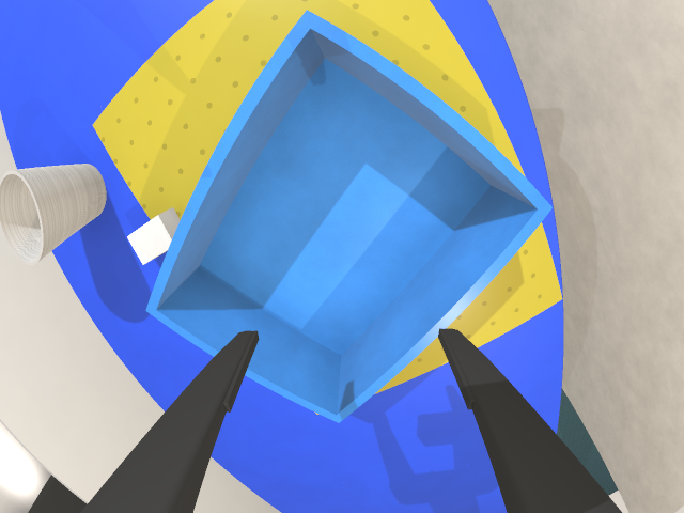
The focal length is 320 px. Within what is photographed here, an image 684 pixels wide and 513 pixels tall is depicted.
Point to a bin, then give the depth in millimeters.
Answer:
(340, 223), 240 millimeters

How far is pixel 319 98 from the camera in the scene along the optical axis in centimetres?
20.5

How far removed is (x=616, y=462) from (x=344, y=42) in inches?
49.66

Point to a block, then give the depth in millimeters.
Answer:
(154, 236), 228 millimeters

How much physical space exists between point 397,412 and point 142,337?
30.0 centimetres

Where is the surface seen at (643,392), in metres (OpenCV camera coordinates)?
(0.733, 0.331, 0.472)

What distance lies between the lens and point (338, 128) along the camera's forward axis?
0.213 metres

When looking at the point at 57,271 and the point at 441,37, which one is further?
the point at 57,271

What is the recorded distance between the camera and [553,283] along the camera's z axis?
254 mm

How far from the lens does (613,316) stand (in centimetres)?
59.2

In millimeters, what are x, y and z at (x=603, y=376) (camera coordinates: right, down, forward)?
(791, 364, 687)

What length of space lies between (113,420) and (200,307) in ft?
1.421

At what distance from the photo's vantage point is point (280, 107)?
0.185m

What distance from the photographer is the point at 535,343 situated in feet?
0.923

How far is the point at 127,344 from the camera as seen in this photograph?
1.026 ft

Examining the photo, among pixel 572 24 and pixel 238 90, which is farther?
pixel 572 24

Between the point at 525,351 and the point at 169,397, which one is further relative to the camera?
the point at 169,397

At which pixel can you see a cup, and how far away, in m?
(56, 204), 0.172 m

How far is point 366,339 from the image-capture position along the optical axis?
0.264m

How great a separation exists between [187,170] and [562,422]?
7.060ft
